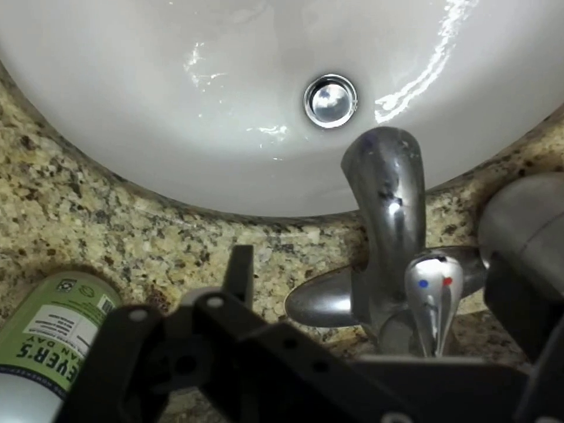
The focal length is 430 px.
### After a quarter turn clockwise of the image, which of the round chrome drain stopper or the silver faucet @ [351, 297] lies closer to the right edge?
the round chrome drain stopper

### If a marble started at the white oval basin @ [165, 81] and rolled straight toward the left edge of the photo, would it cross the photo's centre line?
no

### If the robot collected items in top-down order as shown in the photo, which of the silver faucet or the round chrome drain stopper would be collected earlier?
the round chrome drain stopper

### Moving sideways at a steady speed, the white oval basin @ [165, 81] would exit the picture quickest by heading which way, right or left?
left

